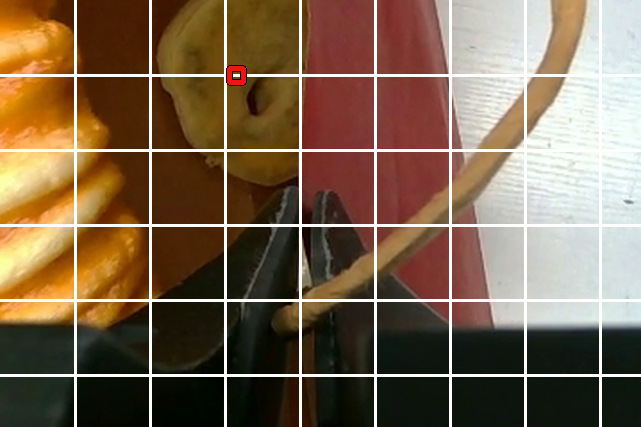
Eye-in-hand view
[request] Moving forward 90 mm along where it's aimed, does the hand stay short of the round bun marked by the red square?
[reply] yes
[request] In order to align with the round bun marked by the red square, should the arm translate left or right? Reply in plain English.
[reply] My answer: left.
